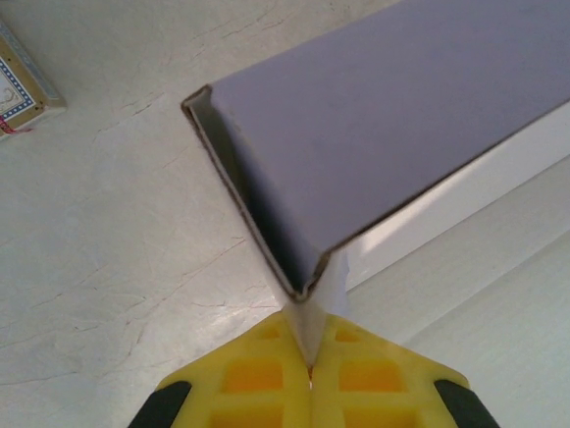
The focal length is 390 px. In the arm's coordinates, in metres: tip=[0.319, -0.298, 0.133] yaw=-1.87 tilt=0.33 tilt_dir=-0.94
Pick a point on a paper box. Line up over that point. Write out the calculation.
Paper box: at (29, 98)
Spot straight below the gripper: (266, 222)
Gap right in the picture ≈ -0.094 m
Gap up in the picture ≈ 0.062 m
Picture right, in the arm's axes = (cos(yaw), sin(yaw)) = (cos(-1.87), sin(-1.87)) = (-0.295, -0.956)
Picture up, in the arm's axes = (-sin(yaw), cos(yaw)) = (0.956, -0.295)
Move = gap right × picture right + gap up × picture up = -0.094 × (-0.295, -0.956) + 0.062 × (0.956, -0.295) = (0.087, 0.072) m
New position = tip + move = (0.319, -0.298) + (0.087, 0.072) = (0.406, -0.226) m
Length of the move = √(0.087² + 0.072²) = 0.113 m
Lined up before moving (within 0.02 m)? 0.113 ≥ 0.02, so no
